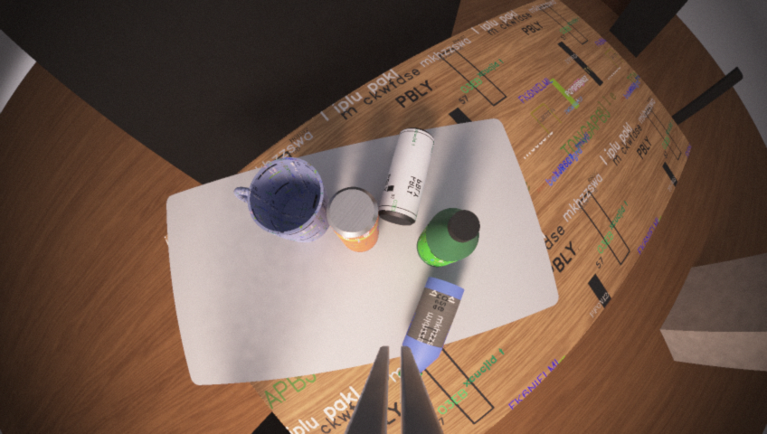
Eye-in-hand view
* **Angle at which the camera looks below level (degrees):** 77
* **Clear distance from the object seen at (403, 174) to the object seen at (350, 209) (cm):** 0.8
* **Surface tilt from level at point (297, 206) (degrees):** 0
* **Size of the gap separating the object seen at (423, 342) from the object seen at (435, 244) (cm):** 1.8
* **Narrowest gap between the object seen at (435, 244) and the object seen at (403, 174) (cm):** 1.5
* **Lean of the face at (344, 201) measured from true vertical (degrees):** 90
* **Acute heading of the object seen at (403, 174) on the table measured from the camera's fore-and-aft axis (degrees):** 12
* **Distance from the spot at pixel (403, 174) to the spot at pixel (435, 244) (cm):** 12.1
